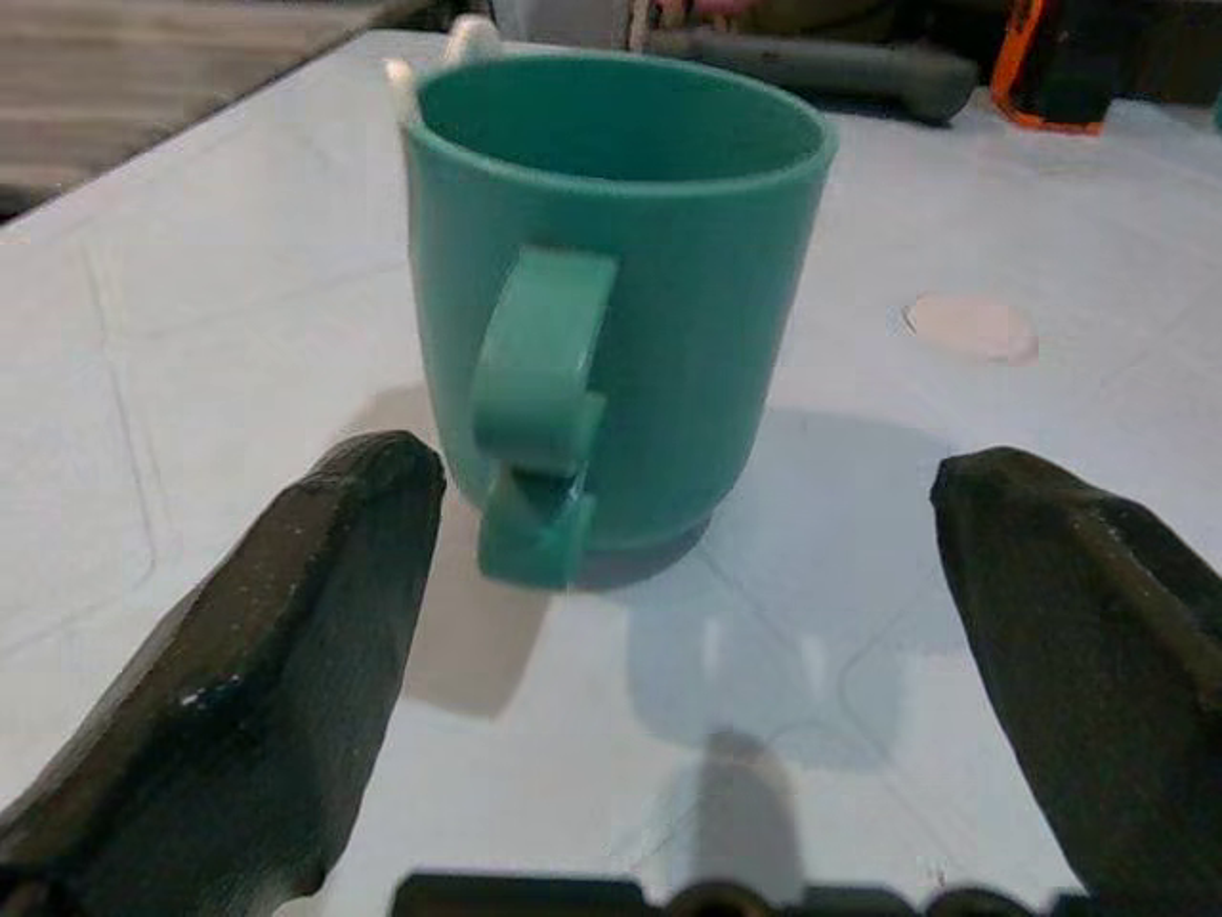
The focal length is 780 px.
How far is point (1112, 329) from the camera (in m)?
0.30
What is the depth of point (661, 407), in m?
0.14
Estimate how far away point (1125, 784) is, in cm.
6.7
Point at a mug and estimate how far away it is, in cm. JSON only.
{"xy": [613, 209], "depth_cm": 11.3}
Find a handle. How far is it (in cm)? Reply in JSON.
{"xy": [537, 411], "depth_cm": 10.4}
